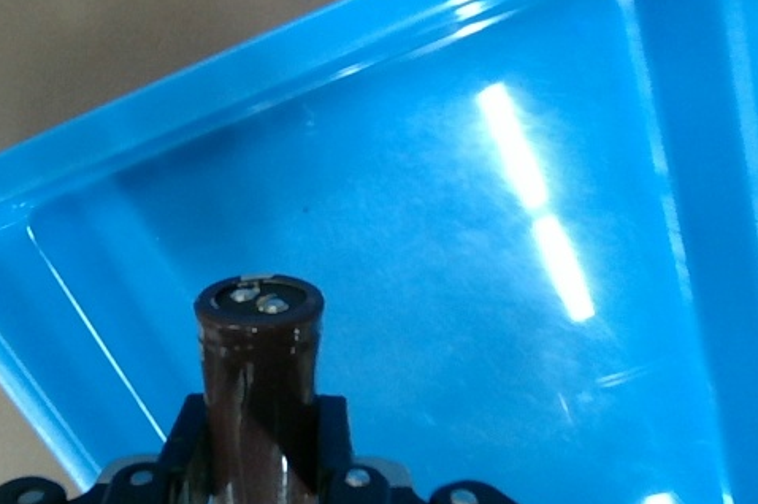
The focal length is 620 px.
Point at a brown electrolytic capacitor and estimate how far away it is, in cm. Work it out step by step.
Position in the image: (257, 320)
Edge pixels: (208, 415), (314, 415)
Size in pixels = 314 - 208 = 106 px
True size ≈ 2.4 cm
Distance from the camera = focal length * true size / size in pixels = 620 * 2.4 / 106 = 14.0 cm
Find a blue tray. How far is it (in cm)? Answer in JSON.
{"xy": [517, 151], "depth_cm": 20.0}
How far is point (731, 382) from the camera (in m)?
0.221
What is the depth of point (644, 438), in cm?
24.8
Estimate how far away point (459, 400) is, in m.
0.245
